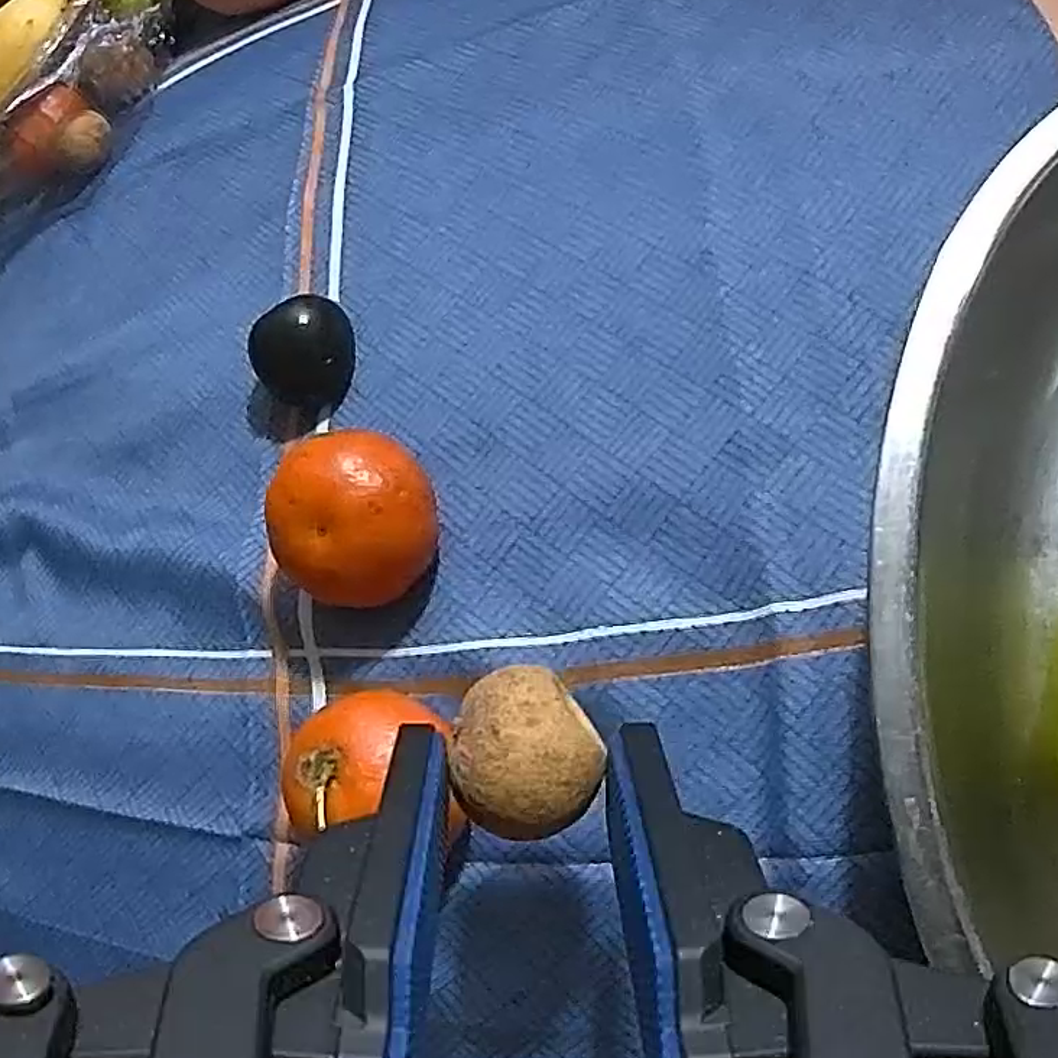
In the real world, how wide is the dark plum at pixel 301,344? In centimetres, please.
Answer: 2.6 centimetres wide.
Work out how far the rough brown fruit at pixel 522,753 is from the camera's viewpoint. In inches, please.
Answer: 4.7 inches, roughly.
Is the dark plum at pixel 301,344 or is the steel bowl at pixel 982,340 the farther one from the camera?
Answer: My answer is the dark plum.
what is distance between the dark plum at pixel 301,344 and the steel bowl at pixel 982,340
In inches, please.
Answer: Just about 5.8 inches.
